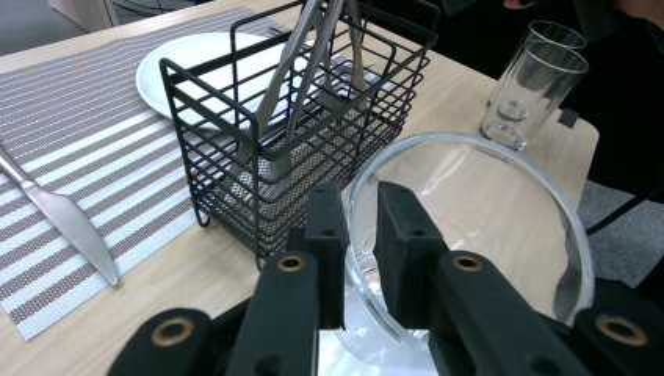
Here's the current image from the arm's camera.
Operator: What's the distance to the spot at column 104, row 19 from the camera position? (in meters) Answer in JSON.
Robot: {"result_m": 1.500}
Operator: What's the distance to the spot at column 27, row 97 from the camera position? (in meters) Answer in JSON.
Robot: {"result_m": 0.344}
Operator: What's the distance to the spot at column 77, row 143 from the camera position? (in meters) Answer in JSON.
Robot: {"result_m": 0.314}
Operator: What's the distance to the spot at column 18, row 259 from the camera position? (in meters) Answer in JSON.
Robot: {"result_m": 0.237}
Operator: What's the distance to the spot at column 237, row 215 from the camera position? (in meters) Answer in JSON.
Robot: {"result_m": 0.250}
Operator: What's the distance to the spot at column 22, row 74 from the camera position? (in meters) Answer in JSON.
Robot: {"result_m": 0.367}
